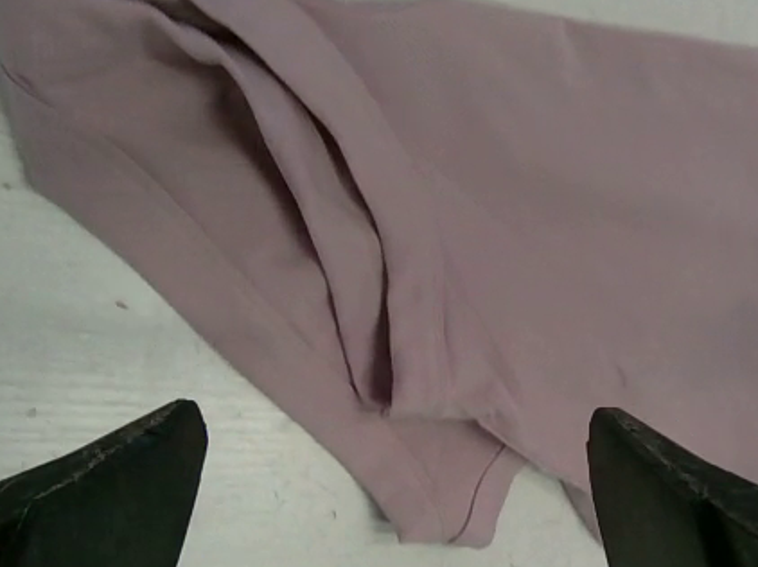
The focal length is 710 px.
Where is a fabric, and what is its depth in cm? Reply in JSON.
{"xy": [460, 226], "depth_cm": 29.6}
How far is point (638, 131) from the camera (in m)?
0.34
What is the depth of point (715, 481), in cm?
9.9
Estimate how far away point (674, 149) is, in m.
0.36
